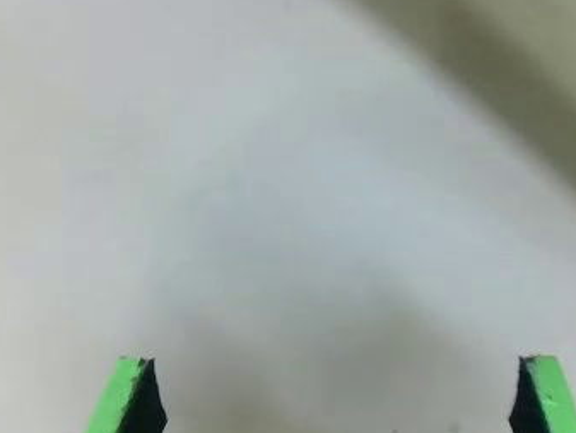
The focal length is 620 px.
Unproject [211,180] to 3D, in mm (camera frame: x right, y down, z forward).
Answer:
(-37, -17, 295)

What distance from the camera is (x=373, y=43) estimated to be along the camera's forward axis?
30.3 centimetres

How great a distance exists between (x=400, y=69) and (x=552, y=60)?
0.282 ft

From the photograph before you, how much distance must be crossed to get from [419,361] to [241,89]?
15.8cm

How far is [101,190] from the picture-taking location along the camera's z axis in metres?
0.29

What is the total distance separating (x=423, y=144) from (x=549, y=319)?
110 mm

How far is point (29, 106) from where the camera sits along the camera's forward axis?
0.968 ft

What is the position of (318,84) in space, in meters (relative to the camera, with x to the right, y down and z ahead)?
(0.015, -0.065, 0.300)

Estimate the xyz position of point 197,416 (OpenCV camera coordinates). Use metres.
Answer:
(-0.044, 0.095, 0.283)

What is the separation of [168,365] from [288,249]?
0.08m

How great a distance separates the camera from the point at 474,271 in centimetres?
29.4

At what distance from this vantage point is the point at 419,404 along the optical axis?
0.29 meters

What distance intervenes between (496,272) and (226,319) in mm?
134

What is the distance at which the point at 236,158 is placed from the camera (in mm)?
296

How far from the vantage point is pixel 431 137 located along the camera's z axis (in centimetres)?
29.9

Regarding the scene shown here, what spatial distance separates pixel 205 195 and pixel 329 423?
12.3 centimetres

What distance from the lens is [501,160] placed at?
29.9 cm

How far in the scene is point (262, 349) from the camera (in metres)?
0.29
